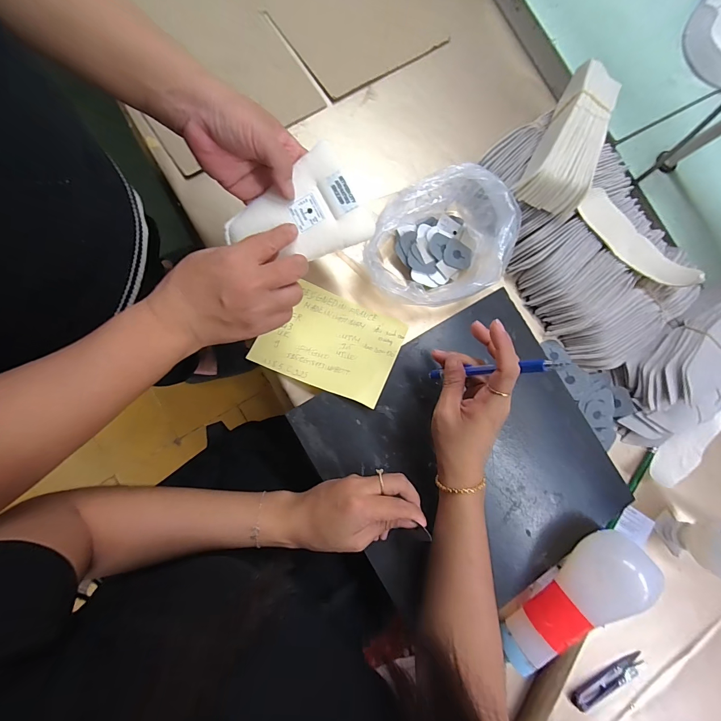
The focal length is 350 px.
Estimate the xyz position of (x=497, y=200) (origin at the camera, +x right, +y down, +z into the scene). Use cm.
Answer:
(14.9, -17.5, 38.0)

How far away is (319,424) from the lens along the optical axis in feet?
1.244

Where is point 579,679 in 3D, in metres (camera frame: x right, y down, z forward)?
(0.248, 0.361, 0.393)

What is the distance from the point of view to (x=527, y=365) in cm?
28.3

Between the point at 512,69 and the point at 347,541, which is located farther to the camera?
the point at 512,69

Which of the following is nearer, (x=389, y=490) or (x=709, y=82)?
(x=389, y=490)

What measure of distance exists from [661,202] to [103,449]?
4.315 feet

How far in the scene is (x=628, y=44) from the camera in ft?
1.625

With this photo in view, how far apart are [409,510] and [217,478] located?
9.70 inches

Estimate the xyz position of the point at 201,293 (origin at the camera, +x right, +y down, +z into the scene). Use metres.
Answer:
(-0.122, -0.052, 0.267)

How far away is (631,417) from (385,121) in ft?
1.612

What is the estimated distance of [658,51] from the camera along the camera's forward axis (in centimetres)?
49.3

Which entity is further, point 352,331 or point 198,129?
point 352,331

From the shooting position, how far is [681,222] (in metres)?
0.457

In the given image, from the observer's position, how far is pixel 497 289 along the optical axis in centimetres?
42.8

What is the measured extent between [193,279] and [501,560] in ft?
1.391

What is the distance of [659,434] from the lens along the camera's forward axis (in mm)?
422

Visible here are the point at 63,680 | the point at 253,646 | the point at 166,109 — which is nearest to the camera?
the point at 63,680

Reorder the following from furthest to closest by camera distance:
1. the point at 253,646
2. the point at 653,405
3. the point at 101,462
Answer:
the point at 101,462, the point at 653,405, the point at 253,646

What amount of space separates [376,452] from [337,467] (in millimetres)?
46

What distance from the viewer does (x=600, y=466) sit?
1.379ft

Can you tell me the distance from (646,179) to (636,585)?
0.497 m

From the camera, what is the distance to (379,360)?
39.6 cm
